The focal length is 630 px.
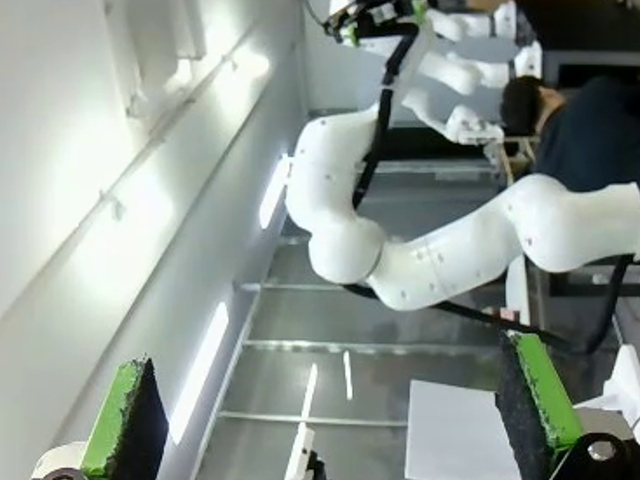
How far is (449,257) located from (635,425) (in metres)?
0.523

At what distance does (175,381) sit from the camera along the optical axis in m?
3.664

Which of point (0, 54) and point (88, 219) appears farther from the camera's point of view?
point (88, 219)

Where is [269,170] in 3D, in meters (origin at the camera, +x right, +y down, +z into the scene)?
(-0.425, -0.586, 5.328)

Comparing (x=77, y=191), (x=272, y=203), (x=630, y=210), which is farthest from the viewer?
(x=272, y=203)

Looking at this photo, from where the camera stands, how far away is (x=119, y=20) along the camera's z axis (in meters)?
3.048

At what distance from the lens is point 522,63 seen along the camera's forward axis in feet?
9.265

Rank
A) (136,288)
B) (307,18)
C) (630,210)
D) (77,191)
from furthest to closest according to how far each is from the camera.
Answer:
(307,18) > (136,288) > (77,191) > (630,210)

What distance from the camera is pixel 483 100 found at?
302.6 cm

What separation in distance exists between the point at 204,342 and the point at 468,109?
2.234 meters

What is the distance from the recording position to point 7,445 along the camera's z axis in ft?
7.357

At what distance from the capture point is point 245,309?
4.611 metres

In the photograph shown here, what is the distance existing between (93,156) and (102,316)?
0.774 m

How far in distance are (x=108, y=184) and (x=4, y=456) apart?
4.637 feet

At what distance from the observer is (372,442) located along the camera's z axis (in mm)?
3628

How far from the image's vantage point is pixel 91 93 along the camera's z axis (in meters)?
2.848

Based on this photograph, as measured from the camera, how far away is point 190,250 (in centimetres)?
395.2

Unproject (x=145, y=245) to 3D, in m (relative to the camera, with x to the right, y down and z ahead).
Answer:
(-0.940, 0.032, 3.350)

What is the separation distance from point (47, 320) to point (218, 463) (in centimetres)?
148.5

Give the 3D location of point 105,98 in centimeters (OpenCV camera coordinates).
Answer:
(-105.9, -69.3, 296.7)

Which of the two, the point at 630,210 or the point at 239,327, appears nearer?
the point at 630,210

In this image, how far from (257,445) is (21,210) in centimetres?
200.5
